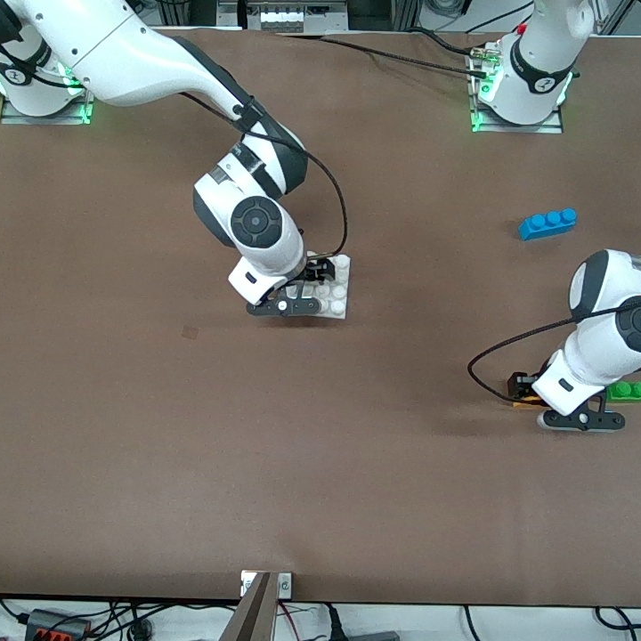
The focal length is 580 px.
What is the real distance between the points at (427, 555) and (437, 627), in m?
0.109
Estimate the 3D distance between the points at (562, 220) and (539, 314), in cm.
19.1
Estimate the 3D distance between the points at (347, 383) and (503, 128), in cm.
66.8
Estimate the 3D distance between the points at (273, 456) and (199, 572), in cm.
22.8
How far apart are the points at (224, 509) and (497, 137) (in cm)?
94.6
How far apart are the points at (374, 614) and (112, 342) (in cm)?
66.5
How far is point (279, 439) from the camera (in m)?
1.044
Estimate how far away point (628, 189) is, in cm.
120.8
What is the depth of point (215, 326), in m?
1.117
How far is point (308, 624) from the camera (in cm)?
95.4
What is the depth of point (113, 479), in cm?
102.1
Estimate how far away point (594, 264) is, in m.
0.788
